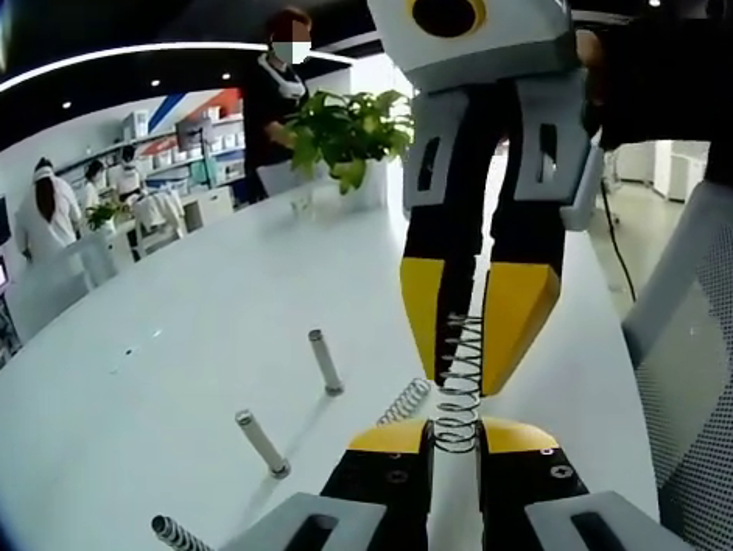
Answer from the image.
Point (509, 343) sits 9.5 centimeters from the camera.
Point (234, 59) sits 356.4 centimeters from the camera.
Point (663, 206) sits 257.6 centimeters from the camera.
Point (235, 284) sits 51.7 centimeters from the camera.
Point (232, 117) sits 399.6 centimeters from the camera.
Point (649, 321) sits 20.8 centimeters from the camera.
By my estimate, point (565, 53) is 8.6 centimeters from the camera.
